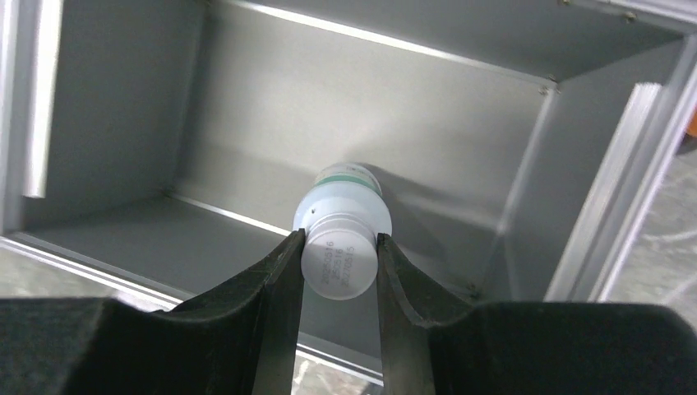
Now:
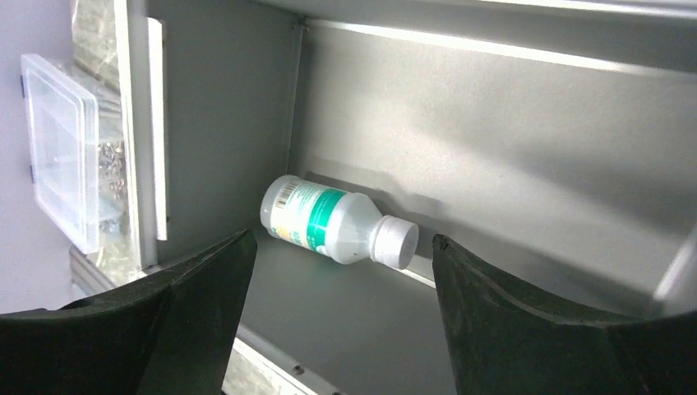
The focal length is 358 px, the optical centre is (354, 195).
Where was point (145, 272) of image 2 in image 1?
[7, 236]
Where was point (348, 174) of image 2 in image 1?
[248, 148]
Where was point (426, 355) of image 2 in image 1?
hidden
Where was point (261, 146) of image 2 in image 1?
[156, 112]
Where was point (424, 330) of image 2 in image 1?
hidden
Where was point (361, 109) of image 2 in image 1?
[264, 84]
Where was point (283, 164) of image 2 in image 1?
[176, 139]
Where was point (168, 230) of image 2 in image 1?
[45, 184]
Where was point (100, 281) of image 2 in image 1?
out of view
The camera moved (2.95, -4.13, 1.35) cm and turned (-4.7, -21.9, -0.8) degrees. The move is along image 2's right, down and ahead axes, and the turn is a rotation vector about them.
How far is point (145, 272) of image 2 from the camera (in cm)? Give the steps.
Match in image 1: (7, 236)
Lens distortion: small
With the camera's turn undone = (7, 236) rotated by (4.7, 21.9, 0.8) degrees = (209, 197)
Shift in y = 197 - 272 = -75 px
Pixels from centre = 197 - 195 = 2 px
Depth = (focal length × move down - pixels from centre × move ahead) / shift = (358 × (-4.13) - 2 × 1.35) / (-75) = (-1478.54 - 2.7) / (-75) = -1481.24 / (-75) = 19.7 cm
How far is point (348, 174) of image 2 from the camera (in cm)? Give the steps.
Match in image 1: (248, 148)
Lens distortion: small
With the camera's turn undone = (248, 148) rotated by (4.7, 21.9, 0.8) degrees = (388, 119)
Shift in y = 119 - 174 = -55 px
Pixels from centre = 119 - 195 = -76 px
Depth = (focal length × move down - pixels from centre × move ahead) / shift = (358 × (-4.13) - (-76) × 1.35) / (-55) = (-1478.54 - (-102.6)) / (-55) = -1375.94 / (-55) = 25.0 cm
